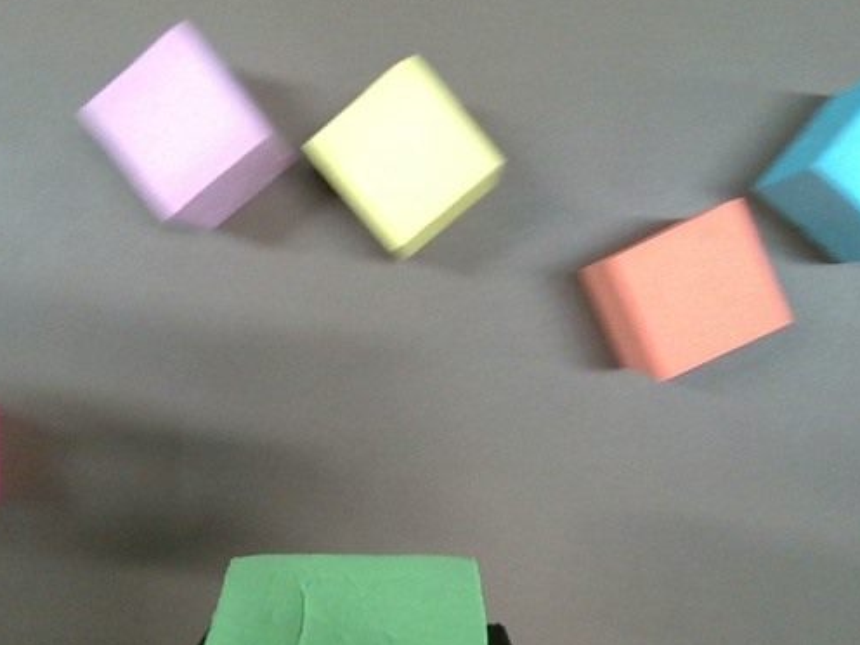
Question: Which one, the small yellow foam cube near (406, 156) or the pink block near (175, 122), is not the leftmost of the two?
Answer: The small yellow foam cube

Question: Which should a helper touch first if told to work through the objects from left to right in this photo, the pink block near (175, 122) or the small yellow foam cube near (406, 156)?
Answer: The pink block

Question: Sharing only one half of the picture, right or left, which half would mostly leave out the red block near (687, 295)?
Answer: Left

